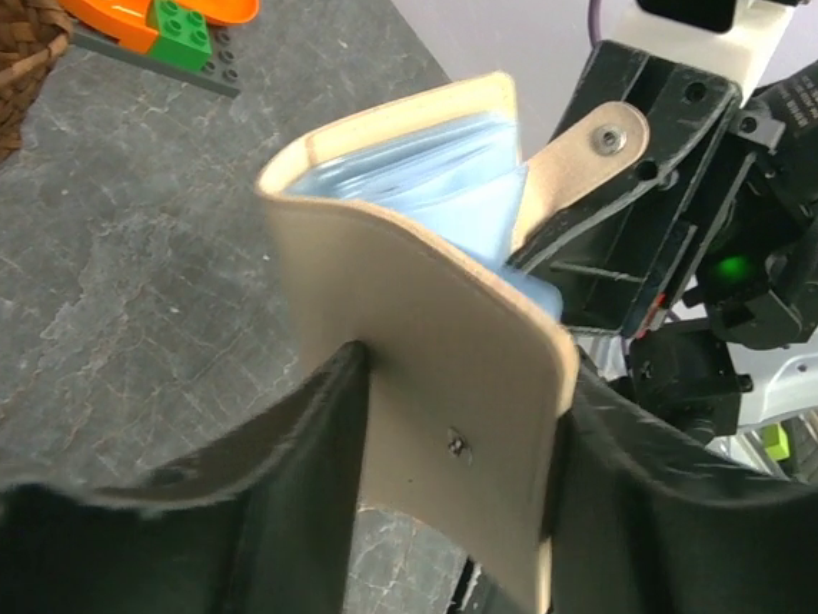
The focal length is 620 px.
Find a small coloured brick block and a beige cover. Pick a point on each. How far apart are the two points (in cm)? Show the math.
Small coloured brick block: pixel (183, 39), depth ≈ 36.0 cm
Beige cover: pixel (475, 357), depth ≈ 11.7 cm
Difference in the image plane ≈ 22.5 cm
Depth difference = 36.0 - 11.7 = 24.3 cm
Straight-line distance = sqrt(difference in the image plane^2 + depth difference^2) = sqrt(22.5^2 + 24.3^2) = 33.1 cm
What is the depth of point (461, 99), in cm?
15.4
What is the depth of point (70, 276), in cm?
27.9
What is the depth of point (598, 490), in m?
0.078
